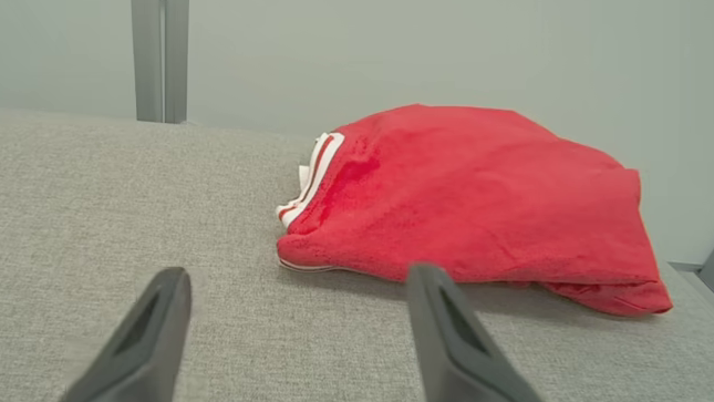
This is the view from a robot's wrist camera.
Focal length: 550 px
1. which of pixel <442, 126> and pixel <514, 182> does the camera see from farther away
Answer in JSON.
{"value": "pixel <442, 126>"}
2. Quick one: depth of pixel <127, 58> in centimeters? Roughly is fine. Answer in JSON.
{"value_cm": 75}
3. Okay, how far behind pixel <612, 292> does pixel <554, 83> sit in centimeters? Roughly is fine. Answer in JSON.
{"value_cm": 55}
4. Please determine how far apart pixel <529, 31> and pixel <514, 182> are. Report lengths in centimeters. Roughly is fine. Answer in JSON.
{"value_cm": 58}
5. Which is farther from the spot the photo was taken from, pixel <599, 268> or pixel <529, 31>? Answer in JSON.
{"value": "pixel <529, 31>"}
